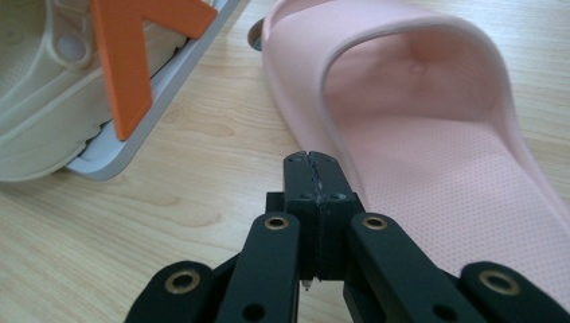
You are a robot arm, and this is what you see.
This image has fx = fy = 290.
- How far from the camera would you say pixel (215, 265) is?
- 16.6 cm
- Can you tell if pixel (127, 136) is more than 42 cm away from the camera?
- no
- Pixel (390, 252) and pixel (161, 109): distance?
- 21.7 cm
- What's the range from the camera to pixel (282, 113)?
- 19.3 cm
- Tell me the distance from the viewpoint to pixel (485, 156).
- 16.3 cm
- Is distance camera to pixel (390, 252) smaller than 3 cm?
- no
